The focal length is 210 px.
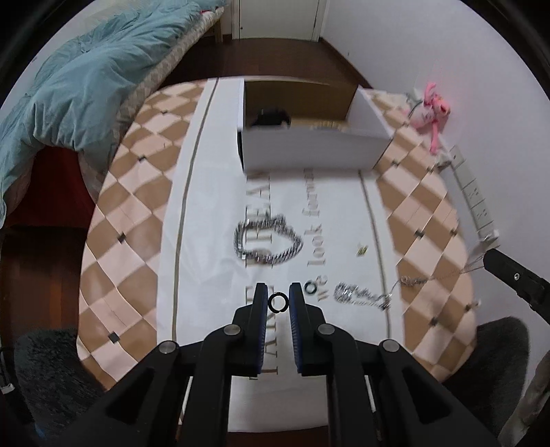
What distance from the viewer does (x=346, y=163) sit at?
0.828 feet

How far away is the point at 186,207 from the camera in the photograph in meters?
0.229

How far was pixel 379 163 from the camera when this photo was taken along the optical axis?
0.281m

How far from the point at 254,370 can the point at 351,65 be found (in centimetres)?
190.4

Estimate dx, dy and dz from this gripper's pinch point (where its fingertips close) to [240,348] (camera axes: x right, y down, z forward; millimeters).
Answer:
(-14, 10, -58)

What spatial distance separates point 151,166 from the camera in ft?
0.813

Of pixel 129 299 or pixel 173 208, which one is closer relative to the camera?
pixel 129 299

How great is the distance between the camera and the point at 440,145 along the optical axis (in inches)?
25.32

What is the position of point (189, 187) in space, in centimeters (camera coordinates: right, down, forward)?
(-10.6, -5.6, 23.9)

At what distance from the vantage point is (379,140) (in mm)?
212

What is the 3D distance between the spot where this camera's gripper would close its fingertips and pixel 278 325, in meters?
0.080

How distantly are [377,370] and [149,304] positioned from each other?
0.698 ft

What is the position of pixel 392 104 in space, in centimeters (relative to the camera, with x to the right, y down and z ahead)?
(26.9, -29.8, 36.4)

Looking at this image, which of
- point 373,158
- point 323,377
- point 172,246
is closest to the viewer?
point 323,377

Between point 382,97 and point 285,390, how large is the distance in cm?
56.9

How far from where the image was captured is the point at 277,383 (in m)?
0.168

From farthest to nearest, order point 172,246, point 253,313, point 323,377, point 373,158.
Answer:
point 373,158
point 172,246
point 323,377
point 253,313

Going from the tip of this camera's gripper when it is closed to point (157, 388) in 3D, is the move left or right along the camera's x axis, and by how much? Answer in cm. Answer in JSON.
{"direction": "left", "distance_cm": 3.7}

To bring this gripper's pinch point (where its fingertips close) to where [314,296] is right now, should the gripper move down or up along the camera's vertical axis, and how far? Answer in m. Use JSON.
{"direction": "down", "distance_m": 0.028}

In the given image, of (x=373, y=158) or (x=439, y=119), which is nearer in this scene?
(x=373, y=158)

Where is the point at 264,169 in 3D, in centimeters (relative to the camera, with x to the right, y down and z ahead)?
(-1.4, -8.0, 25.1)

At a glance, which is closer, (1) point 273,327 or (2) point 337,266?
(1) point 273,327

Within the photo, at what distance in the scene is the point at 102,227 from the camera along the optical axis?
0.687ft

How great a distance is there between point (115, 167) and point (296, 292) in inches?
12.64

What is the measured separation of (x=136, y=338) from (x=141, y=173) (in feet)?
0.697

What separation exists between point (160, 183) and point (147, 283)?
12.7cm

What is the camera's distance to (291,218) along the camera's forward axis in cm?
23.3
